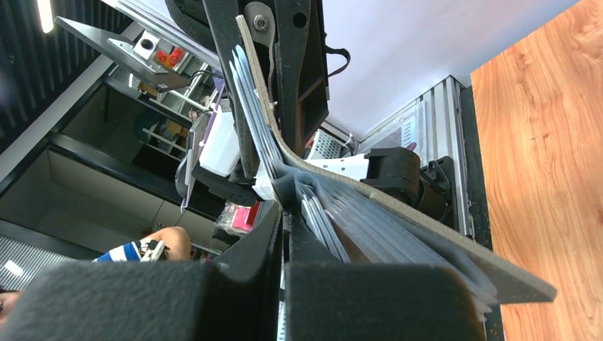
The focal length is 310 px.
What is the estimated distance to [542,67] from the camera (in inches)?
17.72

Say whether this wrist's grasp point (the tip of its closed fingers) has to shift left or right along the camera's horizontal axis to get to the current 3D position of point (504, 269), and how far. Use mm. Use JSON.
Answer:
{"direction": "right", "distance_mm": 65}

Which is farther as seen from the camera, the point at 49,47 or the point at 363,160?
the point at 49,47

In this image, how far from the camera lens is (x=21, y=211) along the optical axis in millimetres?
3448

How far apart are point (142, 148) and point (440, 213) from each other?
4.688 metres

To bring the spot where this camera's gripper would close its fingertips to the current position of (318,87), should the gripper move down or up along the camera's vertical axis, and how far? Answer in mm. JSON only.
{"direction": "up", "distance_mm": 73}

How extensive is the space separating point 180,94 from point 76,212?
82.05 inches

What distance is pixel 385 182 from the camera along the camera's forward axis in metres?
0.410

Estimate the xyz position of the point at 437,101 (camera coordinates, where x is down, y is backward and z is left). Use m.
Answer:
(-0.140, -0.629, -0.287)

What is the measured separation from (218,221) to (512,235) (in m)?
3.833

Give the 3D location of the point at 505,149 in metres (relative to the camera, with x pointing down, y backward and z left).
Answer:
(-0.028, -0.439, -0.300)

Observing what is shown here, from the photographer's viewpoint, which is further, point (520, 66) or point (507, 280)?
point (520, 66)

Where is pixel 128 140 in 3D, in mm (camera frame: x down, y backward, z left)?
(-408, -4350, 2435)

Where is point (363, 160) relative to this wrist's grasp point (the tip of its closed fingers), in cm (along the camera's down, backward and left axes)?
(-3.2, -29.5, -10.0)

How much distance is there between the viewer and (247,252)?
3.30 inches

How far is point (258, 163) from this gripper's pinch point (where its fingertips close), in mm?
26

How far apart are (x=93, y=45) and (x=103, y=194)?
4.053m

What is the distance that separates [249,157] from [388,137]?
2.044ft

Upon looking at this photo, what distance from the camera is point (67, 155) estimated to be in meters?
3.672

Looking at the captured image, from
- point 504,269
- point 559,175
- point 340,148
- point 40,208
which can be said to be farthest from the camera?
point 40,208

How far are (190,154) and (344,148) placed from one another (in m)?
0.420

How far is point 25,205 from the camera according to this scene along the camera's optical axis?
3483mm

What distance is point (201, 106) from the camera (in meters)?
4.339

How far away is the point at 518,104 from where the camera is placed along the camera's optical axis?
0.457 m

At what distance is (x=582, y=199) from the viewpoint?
33.0cm

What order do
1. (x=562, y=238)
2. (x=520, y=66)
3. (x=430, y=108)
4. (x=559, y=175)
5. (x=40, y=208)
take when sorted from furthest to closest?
1. (x=40, y=208)
2. (x=430, y=108)
3. (x=520, y=66)
4. (x=559, y=175)
5. (x=562, y=238)

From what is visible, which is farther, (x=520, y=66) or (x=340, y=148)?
(x=340, y=148)
